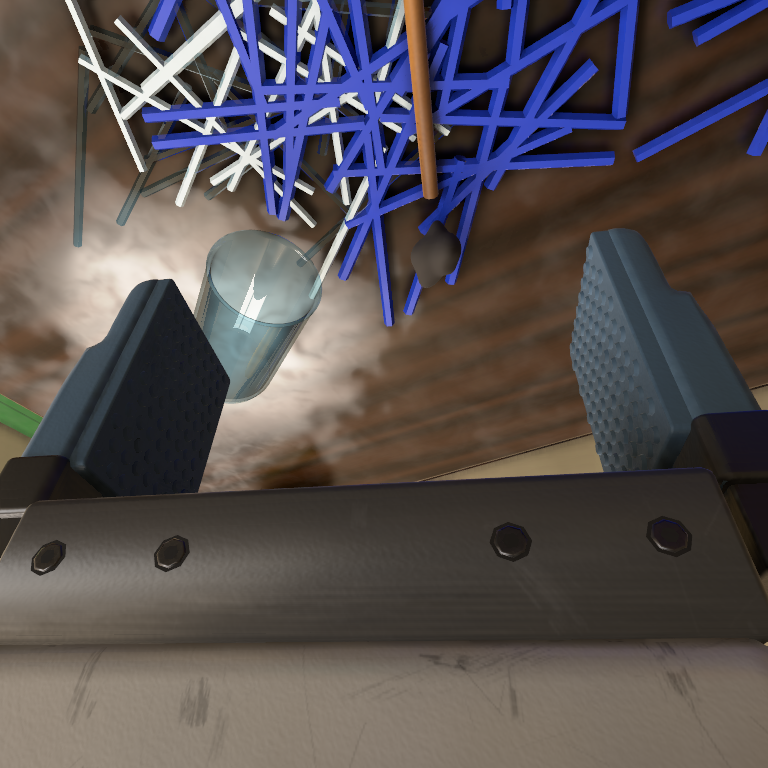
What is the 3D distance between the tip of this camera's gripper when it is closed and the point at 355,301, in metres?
0.31

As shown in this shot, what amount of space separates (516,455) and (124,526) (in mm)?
1737

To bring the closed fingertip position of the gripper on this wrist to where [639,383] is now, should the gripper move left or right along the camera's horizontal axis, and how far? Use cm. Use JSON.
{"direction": "right", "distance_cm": 4.4}

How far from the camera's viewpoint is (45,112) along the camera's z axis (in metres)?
0.32

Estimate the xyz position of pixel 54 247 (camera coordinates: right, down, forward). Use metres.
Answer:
(-0.256, -0.106, 0.401)

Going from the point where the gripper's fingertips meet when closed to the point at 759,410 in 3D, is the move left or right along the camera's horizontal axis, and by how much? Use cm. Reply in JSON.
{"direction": "right", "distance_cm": 5.4}

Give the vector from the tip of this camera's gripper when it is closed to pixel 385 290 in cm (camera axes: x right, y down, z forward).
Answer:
(0.1, -5.7, 27.9)

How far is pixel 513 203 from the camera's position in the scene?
36.2 cm

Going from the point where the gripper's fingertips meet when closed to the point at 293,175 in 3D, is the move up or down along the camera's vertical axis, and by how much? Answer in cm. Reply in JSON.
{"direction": "up", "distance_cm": 12.0}

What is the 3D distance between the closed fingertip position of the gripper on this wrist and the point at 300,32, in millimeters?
232

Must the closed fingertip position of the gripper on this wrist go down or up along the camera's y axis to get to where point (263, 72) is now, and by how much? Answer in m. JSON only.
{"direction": "up", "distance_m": 0.161}

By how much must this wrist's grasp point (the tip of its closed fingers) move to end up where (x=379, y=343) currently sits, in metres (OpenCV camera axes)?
(-0.004, -0.020, 0.340)

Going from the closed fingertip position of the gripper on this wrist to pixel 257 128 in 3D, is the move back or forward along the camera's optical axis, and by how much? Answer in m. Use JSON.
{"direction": "forward", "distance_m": 0.187}

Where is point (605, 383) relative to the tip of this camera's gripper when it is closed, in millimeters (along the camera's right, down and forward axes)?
(47, 17, -23)

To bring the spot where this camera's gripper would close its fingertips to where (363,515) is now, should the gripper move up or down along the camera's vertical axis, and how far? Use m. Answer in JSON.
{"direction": "down", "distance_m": 0.034}

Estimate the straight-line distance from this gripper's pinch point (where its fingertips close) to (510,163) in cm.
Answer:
24.7

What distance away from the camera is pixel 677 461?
8.2 cm

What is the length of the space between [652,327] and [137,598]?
0.291 ft

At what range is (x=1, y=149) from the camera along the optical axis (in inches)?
13.49

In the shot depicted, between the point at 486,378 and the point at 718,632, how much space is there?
0.46 metres
